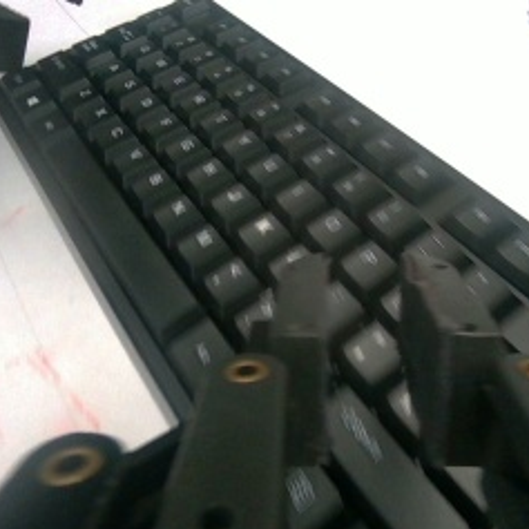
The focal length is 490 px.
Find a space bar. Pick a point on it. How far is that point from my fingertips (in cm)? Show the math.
Where the fingertips would meet: at (358, 295), depth ≈ 11.2 cm
Space bar: at (148, 280), depth ≈ 16.0 cm
Ahead = object depth - fingertip depth = 16.0 - 11.2 = 4.8 cm
Right of the fingertips ≈ -6.6 cm
Down from the fingertips ≈ -0.2 cm
Straight-line distance = sqrt(ahead^2 + right^2 + down^2) = sqrt(4.8^2 + (-6.6)^2 + (-0.2)^2) = 8.2 cm
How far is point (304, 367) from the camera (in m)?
0.08
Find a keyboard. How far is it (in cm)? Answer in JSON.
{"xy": [217, 168], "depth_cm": 18.6}
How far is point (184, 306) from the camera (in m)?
0.15
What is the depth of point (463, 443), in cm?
7.6
